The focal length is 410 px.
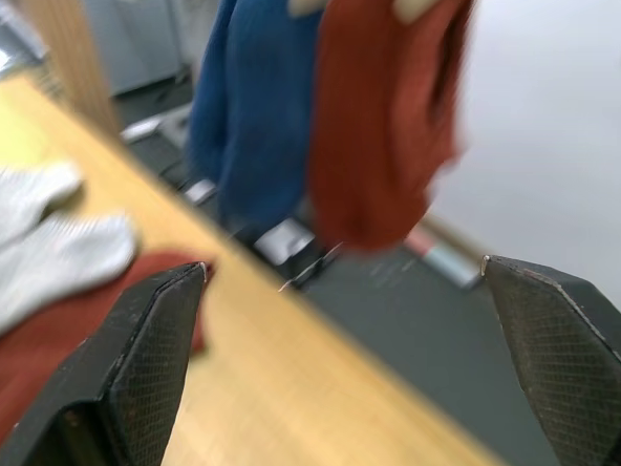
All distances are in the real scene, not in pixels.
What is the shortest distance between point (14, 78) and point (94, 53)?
0.14 metres

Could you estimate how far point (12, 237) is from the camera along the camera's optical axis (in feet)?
0.96

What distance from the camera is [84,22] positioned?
0.41m

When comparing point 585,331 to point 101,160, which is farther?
point 101,160

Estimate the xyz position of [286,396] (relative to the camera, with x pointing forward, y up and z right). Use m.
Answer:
(0.243, -0.096, -0.014)

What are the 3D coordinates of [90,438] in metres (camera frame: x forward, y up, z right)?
(0.060, -0.030, -0.032)

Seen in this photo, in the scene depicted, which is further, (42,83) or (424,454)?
(42,83)

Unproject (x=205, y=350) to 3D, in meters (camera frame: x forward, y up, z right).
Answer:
(0.260, -0.074, -0.067)

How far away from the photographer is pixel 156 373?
74 mm

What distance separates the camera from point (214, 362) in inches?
10.01

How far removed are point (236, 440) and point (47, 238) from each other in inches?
7.78

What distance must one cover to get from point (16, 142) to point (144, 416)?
1.416ft

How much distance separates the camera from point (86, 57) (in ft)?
1.38

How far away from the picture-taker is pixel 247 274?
30.5 cm

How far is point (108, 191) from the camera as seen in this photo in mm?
344

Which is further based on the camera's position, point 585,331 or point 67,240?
point 67,240

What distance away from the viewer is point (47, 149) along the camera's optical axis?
38.4cm

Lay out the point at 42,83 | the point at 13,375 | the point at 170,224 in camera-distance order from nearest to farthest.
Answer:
the point at 13,375, the point at 170,224, the point at 42,83

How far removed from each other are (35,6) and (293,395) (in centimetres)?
41.4

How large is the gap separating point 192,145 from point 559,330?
22.4cm

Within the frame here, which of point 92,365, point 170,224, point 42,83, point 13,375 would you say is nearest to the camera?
point 92,365

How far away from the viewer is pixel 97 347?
0.07 metres

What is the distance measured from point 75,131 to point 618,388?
466 mm
